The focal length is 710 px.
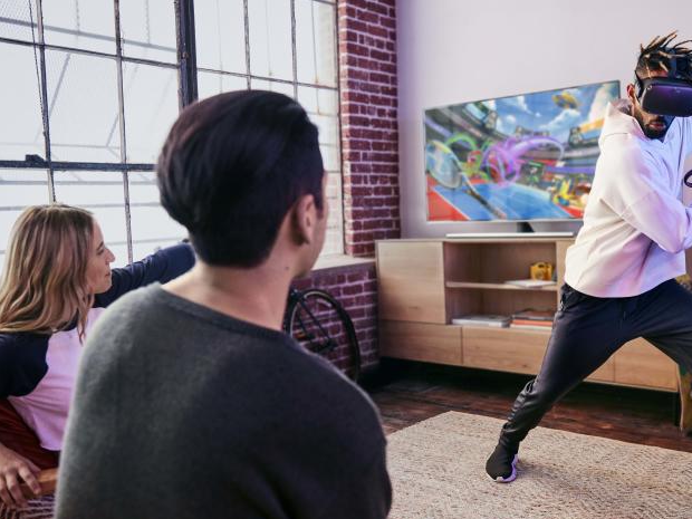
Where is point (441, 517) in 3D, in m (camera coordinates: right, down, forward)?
(0.34, 0.91, 2.48)

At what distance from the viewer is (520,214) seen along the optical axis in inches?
163

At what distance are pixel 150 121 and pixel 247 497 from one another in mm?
3326

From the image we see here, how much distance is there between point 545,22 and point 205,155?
156 inches

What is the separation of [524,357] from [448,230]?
3.74ft

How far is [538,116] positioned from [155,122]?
211 cm

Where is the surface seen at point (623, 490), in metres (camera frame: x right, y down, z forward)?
(1.04, 0.86, 2.60)

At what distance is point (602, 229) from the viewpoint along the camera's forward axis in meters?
2.47

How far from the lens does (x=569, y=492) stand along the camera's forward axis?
261cm

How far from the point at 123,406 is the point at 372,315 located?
3.93 metres

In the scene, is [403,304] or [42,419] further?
[403,304]

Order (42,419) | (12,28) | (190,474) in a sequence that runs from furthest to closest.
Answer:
1. (12,28)
2. (42,419)
3. (190,474)

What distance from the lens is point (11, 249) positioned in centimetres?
157

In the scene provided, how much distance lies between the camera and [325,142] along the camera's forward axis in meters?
4.67

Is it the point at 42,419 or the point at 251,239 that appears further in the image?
the point at 42,419

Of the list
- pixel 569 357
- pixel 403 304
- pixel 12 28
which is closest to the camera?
pixel 569 357

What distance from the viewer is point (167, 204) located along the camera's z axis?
78 cm

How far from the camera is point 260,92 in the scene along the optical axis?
77 cm

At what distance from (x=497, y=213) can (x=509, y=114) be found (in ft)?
1.93

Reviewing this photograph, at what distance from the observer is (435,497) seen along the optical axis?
8.73 feet

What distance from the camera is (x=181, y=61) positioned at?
385 cm

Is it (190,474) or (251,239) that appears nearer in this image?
(190,474)

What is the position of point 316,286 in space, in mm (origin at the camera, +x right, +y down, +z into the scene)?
(-174, 160, 4215)
